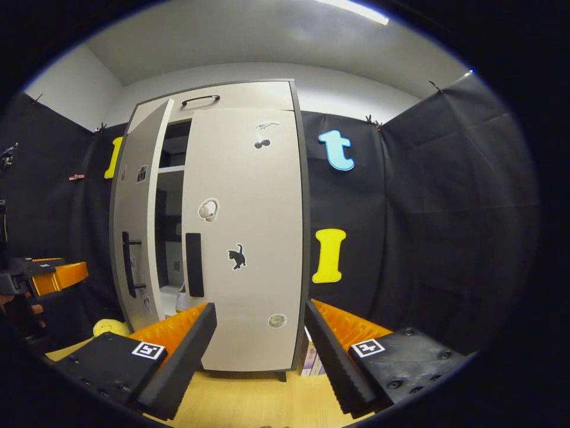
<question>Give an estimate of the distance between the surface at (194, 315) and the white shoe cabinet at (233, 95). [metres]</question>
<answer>0.571 m</answer>
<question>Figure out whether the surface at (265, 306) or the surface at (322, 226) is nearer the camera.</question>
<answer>The surface at (265, 306)</answer>
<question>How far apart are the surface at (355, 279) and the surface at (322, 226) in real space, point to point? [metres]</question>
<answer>0.405 m</answer>
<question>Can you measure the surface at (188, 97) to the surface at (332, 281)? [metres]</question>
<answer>1.114 m</answer>
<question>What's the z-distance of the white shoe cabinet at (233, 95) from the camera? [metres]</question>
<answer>0.426 m</answer>
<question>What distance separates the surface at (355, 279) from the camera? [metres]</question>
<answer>0.975 m</answer>
